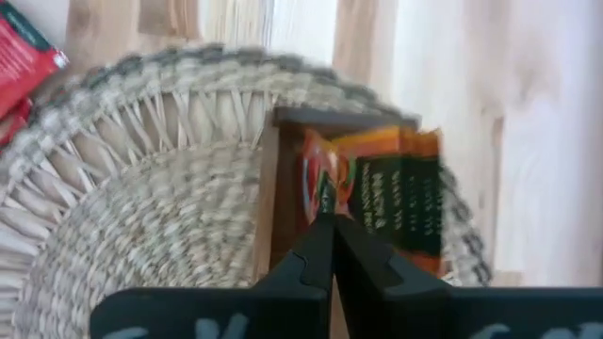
How far must the end effector move forward until its tips are level with the red-orange tea sachet at (382, 192)?
roughly 1.2 inches
How much lateral travel brings the tool tip in line with the red-orange tea sachet at (382, 192)?
right: 1.0 inches
